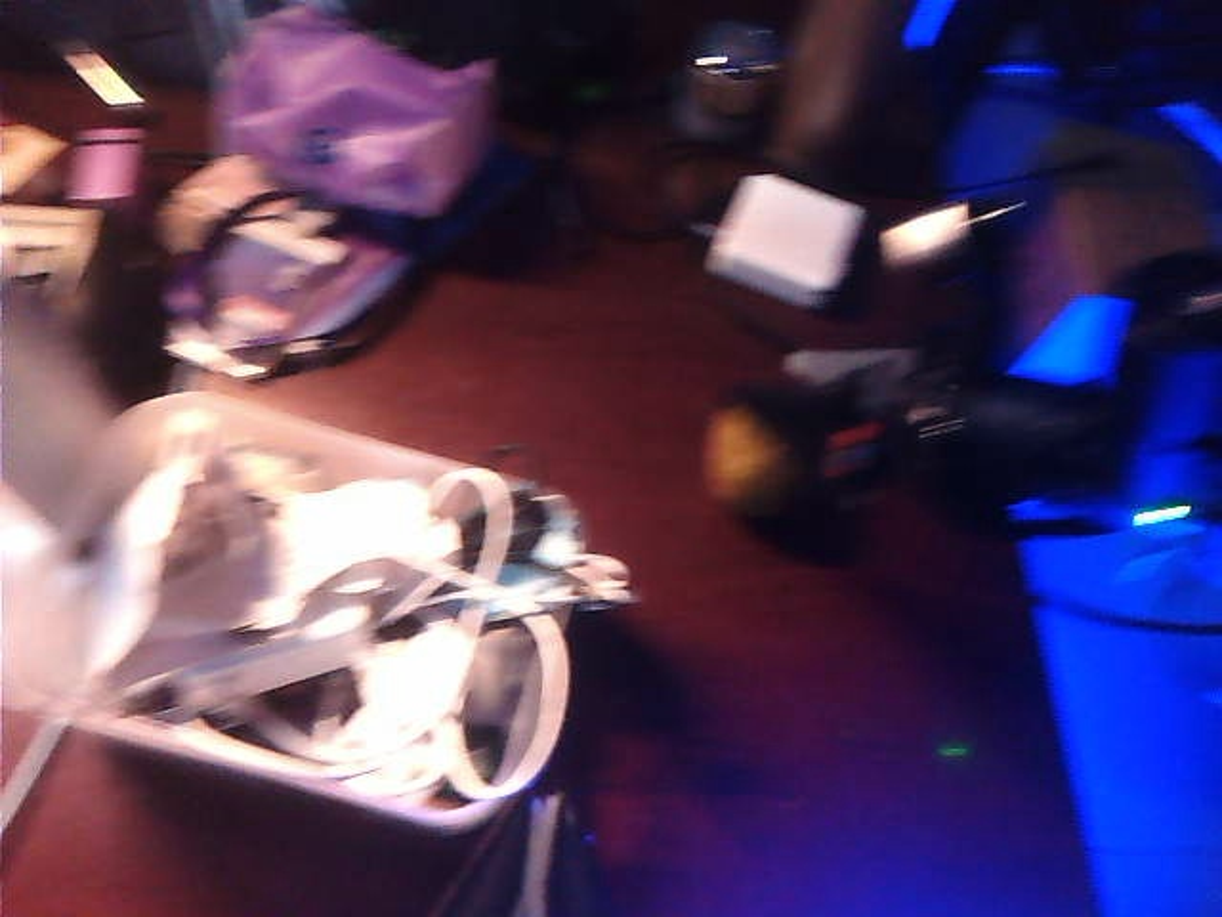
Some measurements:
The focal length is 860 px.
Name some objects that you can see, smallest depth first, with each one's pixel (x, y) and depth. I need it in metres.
1. white plastic bin: [44, 637]; 0.372 m
2. white cable: [35, 759]; 0.411 m
3. purple bag: [333, 111]; 0.521 m
4. white power adapter: [791, 241]; 0.590 m

